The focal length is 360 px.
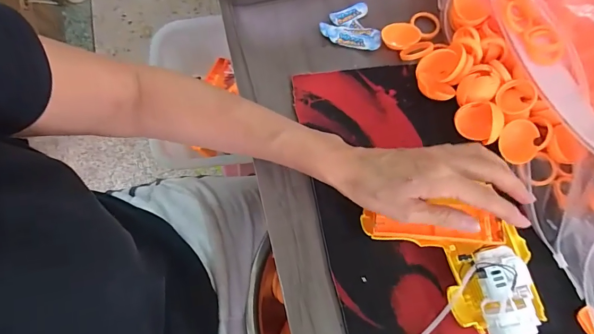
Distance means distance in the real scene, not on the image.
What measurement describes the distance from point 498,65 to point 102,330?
1.392 ft

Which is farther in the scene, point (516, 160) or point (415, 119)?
point (415, 119)

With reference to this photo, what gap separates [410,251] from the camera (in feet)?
1.13

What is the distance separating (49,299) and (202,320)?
23.0cm

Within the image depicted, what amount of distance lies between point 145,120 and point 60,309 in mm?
165

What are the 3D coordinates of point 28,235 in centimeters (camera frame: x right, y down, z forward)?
(-14.9, 3.8, 19.6)

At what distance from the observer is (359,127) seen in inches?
15.27

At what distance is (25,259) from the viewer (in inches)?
7.46

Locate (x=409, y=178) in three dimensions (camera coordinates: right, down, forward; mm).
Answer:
(90, 9, 289)

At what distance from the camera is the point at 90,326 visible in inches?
8.65

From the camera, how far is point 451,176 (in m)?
0.28

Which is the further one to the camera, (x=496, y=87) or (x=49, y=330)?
(x=496, y=87)

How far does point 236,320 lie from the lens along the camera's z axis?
1.492ft

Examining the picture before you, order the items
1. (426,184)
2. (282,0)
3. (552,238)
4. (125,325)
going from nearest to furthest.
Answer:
(125,325)
(426,184)
(552,238)
(282,0)

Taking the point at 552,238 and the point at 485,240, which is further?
the point at 552,238

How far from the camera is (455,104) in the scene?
0.38 m

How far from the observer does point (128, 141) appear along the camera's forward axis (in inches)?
43.63

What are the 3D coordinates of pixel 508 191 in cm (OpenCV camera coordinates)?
(17.8, 2.1, 30.9)

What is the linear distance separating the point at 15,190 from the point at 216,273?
0.875ft

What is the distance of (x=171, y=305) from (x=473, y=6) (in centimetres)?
46.6

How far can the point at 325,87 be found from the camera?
1.314 ft

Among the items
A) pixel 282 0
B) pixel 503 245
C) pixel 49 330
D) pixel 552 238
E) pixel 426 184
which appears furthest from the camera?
pixel 282 0

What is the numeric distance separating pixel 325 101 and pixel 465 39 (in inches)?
6.23
